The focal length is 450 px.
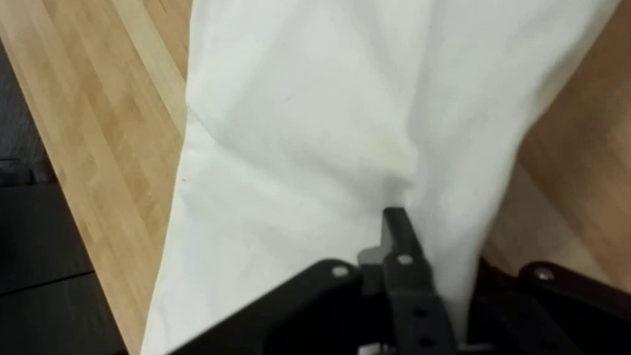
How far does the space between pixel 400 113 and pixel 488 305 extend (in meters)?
0.10

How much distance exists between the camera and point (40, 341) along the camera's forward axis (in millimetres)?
1828

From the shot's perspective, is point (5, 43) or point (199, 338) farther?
point (5, 43)

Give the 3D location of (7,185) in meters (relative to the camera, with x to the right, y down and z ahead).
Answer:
(-1.537, 0.042, 2.322)

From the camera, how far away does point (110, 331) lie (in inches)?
80.22

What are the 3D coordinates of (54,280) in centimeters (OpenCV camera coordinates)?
(-112.5, 44.8, 198.6)

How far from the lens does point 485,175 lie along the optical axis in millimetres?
124

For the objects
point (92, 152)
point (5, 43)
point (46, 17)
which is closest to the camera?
point (92, 152)

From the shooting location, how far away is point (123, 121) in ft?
1.13

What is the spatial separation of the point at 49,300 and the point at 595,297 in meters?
2.23

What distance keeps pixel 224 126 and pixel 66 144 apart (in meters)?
0.25

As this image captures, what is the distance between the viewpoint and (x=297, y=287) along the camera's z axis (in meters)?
0.11

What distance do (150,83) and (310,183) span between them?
0.557 ft

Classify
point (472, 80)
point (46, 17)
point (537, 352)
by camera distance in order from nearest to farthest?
point (537, 352)
point (472, 80)
point (46, 17)

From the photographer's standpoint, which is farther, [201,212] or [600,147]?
[201,212]

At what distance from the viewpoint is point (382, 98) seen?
0.598 ft

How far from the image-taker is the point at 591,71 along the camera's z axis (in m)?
0.15

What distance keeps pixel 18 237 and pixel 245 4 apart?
220.2cm

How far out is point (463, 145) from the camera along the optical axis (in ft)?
0.43

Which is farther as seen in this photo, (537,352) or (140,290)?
(140,290)

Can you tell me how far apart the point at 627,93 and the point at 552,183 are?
0.04 m

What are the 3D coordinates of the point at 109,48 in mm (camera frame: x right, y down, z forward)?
(-153, -96, 346)

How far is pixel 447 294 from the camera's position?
0.12 meters
